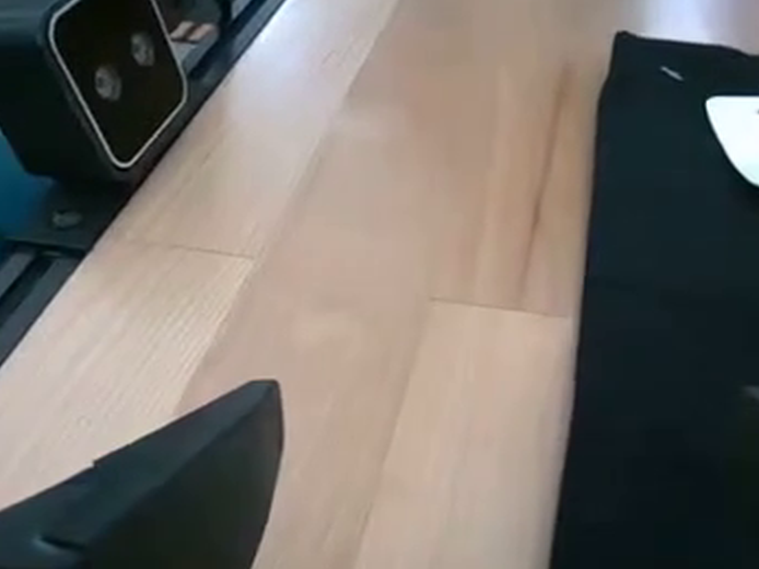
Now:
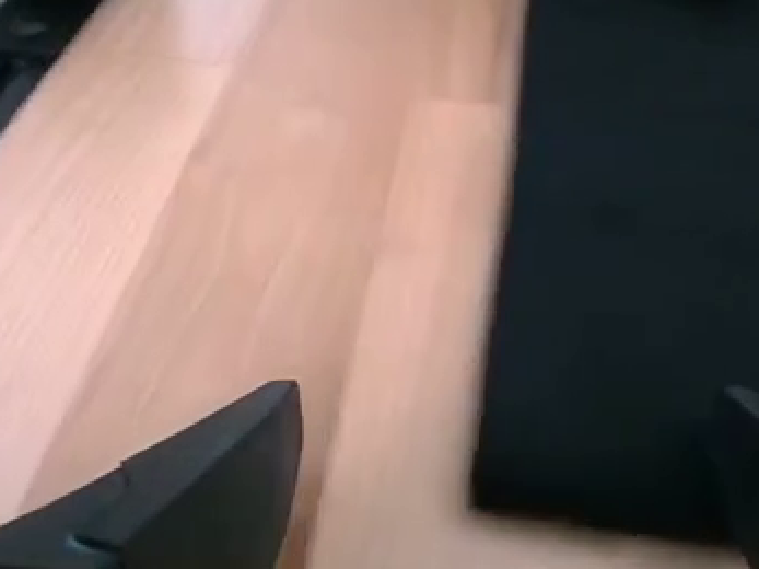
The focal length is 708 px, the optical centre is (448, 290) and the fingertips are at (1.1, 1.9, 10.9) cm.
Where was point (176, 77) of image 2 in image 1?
[201, 269]
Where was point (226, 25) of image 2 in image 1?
[251, 219]
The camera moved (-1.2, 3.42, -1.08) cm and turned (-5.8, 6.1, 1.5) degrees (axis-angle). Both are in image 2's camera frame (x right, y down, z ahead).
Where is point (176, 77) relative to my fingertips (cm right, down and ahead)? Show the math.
Match in image 1: (201, 269)
Lens distortion: small
Without the rotation = (201, 269) rotated by (5.8, -6.1, -1.5) degrees = (109, 202)
Disparity in y = 202 - 77 = 125 px
Pixels from centre = 202 - 290 = -88 px
Depth = (focal length · move down - pixels from centre · move ahead) / disparity = (708 · 3.42 - (-88) · (-1.08)) / 125 = (2421.36 - 95.04) / 125 = 2326.32 / 125 = 18.6 cm
Right of the camera = (x - centre x) · depth / focal length = (176 - 448) · 18.6 / 708 = -7.1 cm
Down from the camera = (y - centre y) · depth / focal length = (77 - 290) · 18.6 / 708 = -5.6 cm
Offset = (right, down, depth) - fingertips = (-7.1, -5.6, 18.6) - (1.1, 1.9, 10.9) = (-8.2, -7.5, 7.7) cm
Would closing now pinch that exact spot? no
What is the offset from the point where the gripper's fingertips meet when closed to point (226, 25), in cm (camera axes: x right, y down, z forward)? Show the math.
Match in image 1: (251, 219)
Lens distortion: small
Without the rotation = (251, 219) rotated by (5.8, -6.1, -1.5) degrees = (160, 148)
Disparity in y = 148 - 25 = 123 px
Pixels from centre = 148 - 290 = -142 px
Depth = (focal length · move down - pixels from centre · move ahead) / disparity = (708 · 3.42 - (-142) · (-1.08)) / 123 = (2421.36 - 153.36) / 123 = 2268 / 123 = 18.4 cm
Right of the camera = (x - centre x) · depth / focal length = (226 - 448) · 18.4 / 708 = -5.8 cm
Down from the camera = (y - centre y) · depth / focal length = (25 - 290) · 18.4 / 708 = -6.9 cm
Offset = (right, down, depth) - fingertips = (-5.8, -6.9, 18.4) - (1.1, 1.9, 10.9) = (-6.9, -8.8, 7.5) cm
Would closing now pinch that exact spot? no
